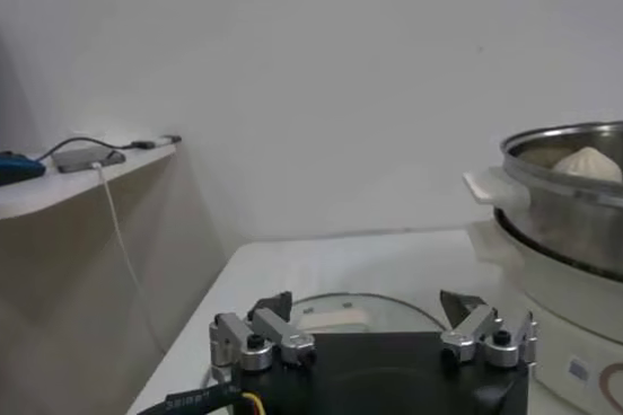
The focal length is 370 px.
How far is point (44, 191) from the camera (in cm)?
42.2
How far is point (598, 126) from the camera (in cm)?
45.6
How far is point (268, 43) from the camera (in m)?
0.634
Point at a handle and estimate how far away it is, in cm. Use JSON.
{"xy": [498, 191], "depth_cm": 33.3}
